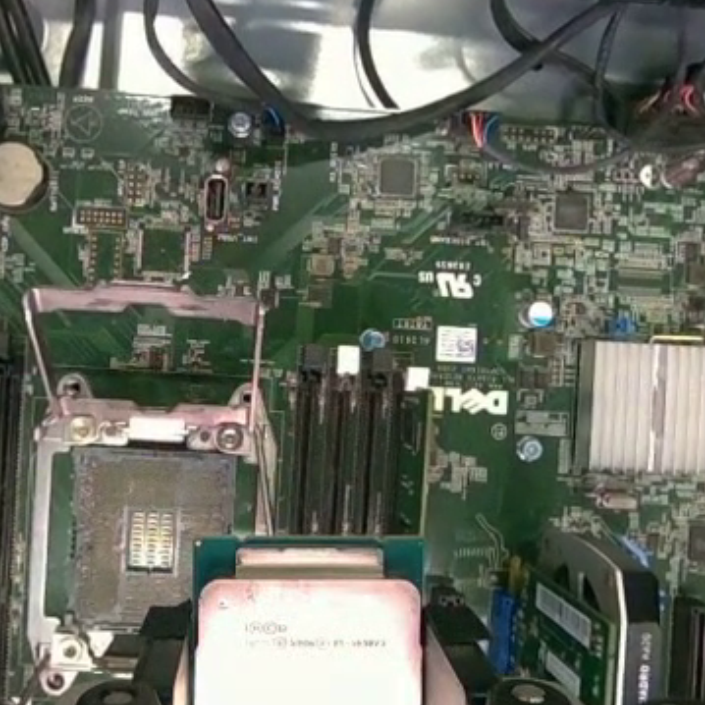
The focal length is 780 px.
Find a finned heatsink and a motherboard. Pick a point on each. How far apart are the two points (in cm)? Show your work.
Finned heatsink: at (652, 397), depth ≈ 24.8 cm
Motherboard: at (191, 323), depth ≈ 25.4 cm
Offset across the image ≈ 15.1 cm
Depth offset = 25.4 - 24.8 = 0.6 cm
Total distance = √(offset across the image² + depth offset²) = √(15.1² + 0.6²) = 15.1 cm
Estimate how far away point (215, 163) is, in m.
0.25
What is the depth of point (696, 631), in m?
0.25
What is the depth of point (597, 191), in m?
0.26
